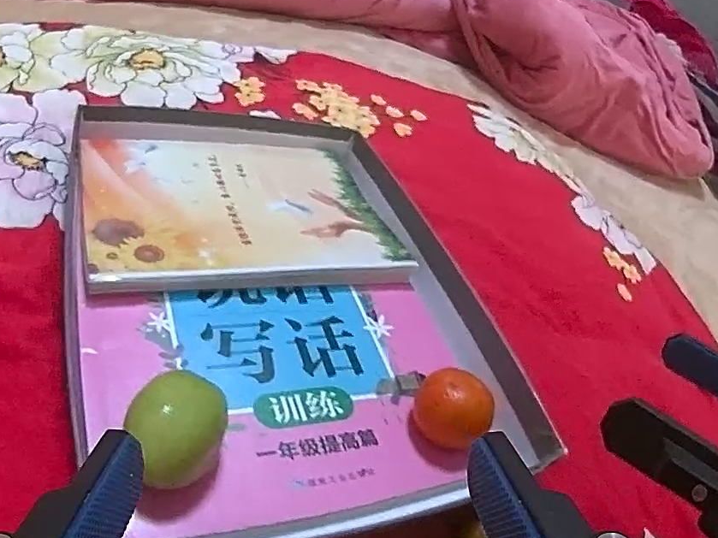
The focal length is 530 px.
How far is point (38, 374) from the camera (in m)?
0.216
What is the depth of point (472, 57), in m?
0.776
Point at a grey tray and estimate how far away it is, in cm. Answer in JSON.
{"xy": [502, 351], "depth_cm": 28.6}
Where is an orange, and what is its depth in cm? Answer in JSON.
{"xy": [452, 408], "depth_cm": 24.1}
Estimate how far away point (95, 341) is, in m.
0.237
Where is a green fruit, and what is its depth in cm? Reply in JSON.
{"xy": [175, 428], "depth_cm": 18.3}
